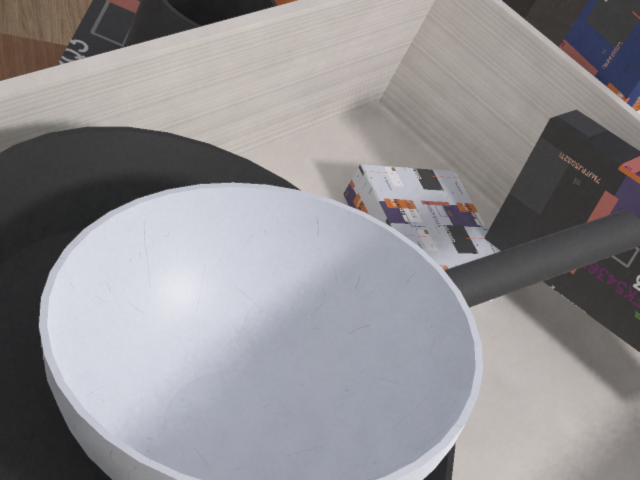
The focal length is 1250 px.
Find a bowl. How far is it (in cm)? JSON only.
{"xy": [256, 341], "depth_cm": 56.6}
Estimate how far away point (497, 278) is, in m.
0.629
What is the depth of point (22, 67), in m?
0.768
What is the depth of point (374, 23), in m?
0.792
